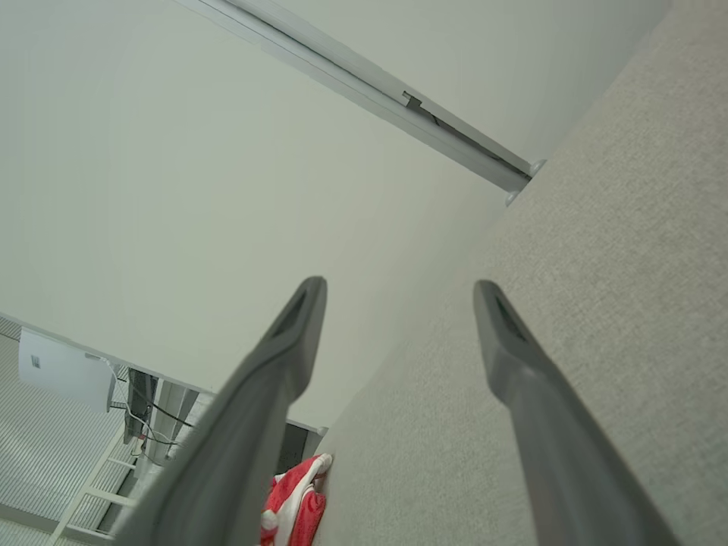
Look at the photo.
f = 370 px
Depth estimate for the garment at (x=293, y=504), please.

49.9 centimeters

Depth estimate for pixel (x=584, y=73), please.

52.5 centimeters

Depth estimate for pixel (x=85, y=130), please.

71.7 centimeters

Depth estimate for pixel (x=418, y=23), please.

53.0 centimeters

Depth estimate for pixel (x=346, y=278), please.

84.0 centimeters

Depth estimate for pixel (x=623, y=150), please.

23.9 centimeters

